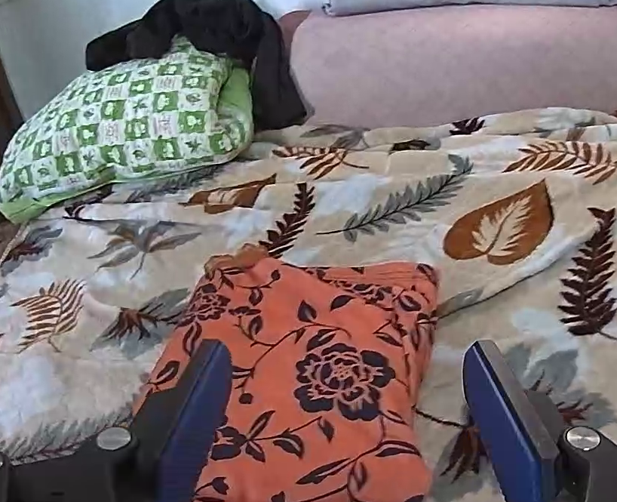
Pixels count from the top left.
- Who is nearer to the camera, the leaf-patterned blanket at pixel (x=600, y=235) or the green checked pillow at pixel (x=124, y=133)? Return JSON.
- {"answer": "leaf-patterned blanket"}
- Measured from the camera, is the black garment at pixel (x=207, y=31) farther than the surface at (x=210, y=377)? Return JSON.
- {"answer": true}
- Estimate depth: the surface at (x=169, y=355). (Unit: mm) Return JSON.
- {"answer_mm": 379}
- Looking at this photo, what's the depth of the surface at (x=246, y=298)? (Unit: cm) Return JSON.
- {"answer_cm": 45.4}
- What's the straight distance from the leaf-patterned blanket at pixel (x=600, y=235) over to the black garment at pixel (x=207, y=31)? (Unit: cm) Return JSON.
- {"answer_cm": 72.6}
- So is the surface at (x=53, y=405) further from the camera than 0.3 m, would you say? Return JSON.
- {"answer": true}
